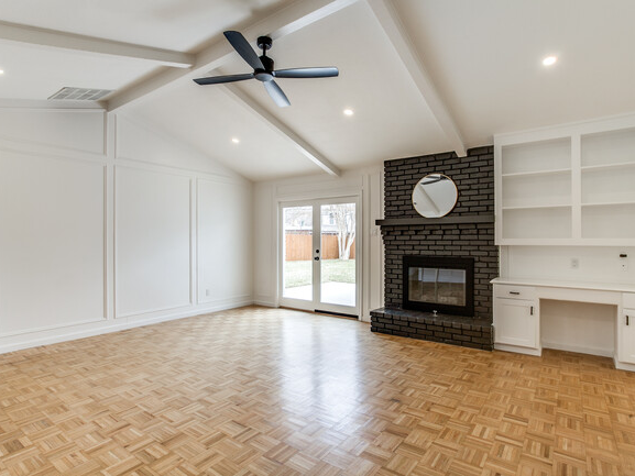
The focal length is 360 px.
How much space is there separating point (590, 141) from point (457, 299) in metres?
2.32

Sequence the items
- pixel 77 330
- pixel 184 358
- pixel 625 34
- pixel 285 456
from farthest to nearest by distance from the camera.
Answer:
pixel 77 330 > pixel 184 358 > pixel 625 34 > pixel 285 456

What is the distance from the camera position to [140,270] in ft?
17.3

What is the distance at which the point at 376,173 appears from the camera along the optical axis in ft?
17.8

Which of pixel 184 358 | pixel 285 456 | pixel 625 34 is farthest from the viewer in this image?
pixel 184 358

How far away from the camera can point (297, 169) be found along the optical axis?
6.10 meters

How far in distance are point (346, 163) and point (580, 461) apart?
14.5 feet

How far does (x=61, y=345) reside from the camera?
4.34 metres

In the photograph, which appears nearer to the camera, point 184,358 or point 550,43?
point 550,43

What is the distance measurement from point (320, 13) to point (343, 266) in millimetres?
3894

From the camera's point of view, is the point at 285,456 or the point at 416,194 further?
the point at 416,194

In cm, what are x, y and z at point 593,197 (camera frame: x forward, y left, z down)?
(380, -300, -44)

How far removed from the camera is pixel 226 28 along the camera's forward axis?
310 cm

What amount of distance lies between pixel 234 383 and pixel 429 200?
3323mm

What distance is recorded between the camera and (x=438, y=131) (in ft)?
13.9

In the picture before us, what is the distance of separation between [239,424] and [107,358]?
7.24 feet

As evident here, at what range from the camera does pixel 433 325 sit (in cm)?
435

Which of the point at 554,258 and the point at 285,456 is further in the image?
the point at 554,258

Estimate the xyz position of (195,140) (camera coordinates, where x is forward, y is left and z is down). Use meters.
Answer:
(5.71, 1.93, -1.56)

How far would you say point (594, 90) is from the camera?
3204 millimetres

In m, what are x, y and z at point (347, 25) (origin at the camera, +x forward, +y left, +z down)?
(2.91, -0.25, -1.74)

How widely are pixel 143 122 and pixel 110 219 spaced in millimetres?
1511

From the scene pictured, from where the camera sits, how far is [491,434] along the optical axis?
227cm
